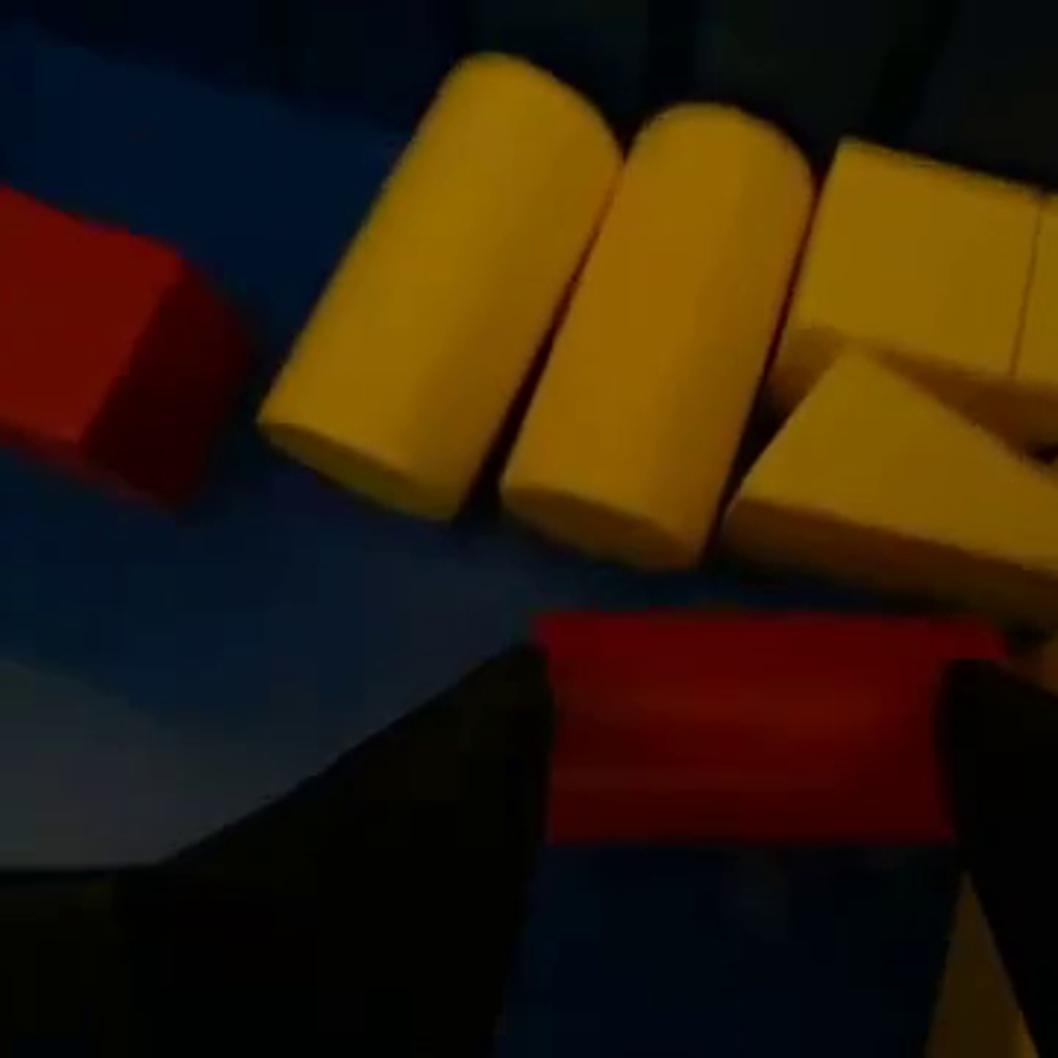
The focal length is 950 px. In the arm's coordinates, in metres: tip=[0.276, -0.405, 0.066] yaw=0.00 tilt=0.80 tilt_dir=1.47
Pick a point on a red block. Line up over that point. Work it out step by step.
Red block: at (753, 733)
Spot straight below the gripper: (747, 697)
Gap right in the picture ≈ 0.001 m
Gap up in the picture ≈ -0.004 m
Picture right, in the arm's axes = (cos(yaw), sin(yaw)) = (cos(0.00), sin(0.00)) = (1.000, 0.000)
Picture up, in the arm's axes = (-sin(yaw), cos(yaw)) = (0.000, 1.000)
Move = gap right * picture right + gap up * picture up = 0.001 * (1.000, 0.000) + (-0.004) * (0.000, 1.000) = (0.001, -0.004) m
Target = tip + move = (0.276, -0.405) + (0.001, -0.004) = (0.277, -0.409) m
Distance to move = sqrt(0.001^2 + (-0.004)^2) = 0.004 m
Lined up before moving (within 0.02 m)? 0.004 < 0.02, so yes
